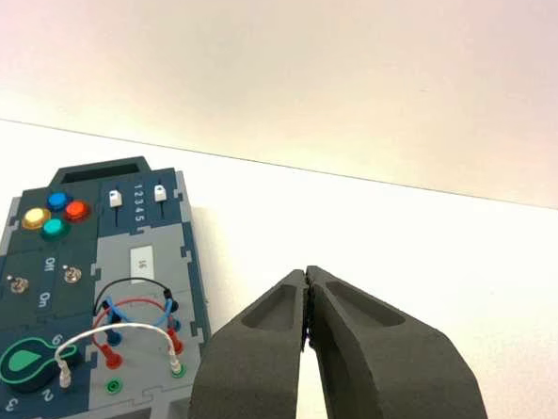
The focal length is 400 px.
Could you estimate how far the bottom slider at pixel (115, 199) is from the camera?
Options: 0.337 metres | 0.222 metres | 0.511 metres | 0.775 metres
0.511 metres

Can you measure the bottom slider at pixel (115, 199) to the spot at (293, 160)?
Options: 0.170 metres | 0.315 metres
0.315 metres

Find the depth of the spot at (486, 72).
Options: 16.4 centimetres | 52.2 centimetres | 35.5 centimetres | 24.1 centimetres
52.2 centimetres

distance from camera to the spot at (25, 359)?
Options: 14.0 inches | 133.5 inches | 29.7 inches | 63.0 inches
14.0 inches

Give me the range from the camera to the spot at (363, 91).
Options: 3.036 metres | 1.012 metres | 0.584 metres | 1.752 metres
0.584 metres

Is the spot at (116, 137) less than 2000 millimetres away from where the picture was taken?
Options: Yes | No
Yes

